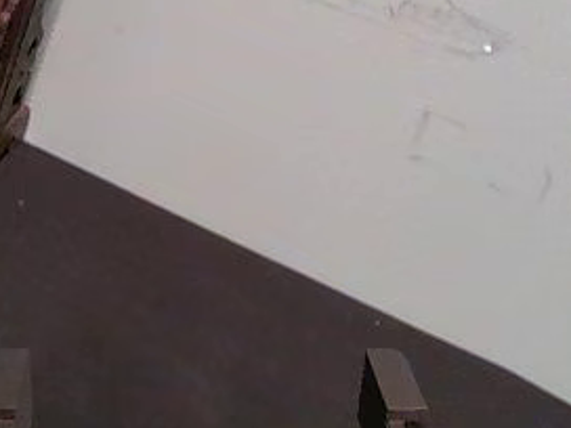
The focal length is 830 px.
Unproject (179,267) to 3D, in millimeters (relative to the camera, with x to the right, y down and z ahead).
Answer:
(-52, 26, 407)

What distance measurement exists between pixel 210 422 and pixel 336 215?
0.448ft

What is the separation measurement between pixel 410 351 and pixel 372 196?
0.257ft

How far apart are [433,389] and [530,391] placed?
0.207ft

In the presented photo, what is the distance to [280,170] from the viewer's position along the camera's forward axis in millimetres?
425

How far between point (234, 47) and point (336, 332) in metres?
0.148

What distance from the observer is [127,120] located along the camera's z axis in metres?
0.425

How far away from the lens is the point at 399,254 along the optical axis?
1.429ft

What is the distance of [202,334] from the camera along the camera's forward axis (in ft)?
1.233

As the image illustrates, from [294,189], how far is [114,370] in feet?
0.462

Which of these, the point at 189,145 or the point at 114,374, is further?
the point at 189,145

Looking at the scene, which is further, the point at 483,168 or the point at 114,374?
the point at 483,168

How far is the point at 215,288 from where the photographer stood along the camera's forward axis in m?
0.407

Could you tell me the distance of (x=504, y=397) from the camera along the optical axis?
436mm

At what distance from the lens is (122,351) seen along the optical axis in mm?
346

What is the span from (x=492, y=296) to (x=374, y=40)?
0.144m

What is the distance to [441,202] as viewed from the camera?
41.9 cm

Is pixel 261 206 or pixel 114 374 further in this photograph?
pixel 261 206

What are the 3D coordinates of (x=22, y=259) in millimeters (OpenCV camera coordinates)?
(-118, 21, 362)

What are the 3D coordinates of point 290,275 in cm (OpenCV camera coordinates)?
(0.1, 3.1, 44.3)

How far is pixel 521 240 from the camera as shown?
42.2cm
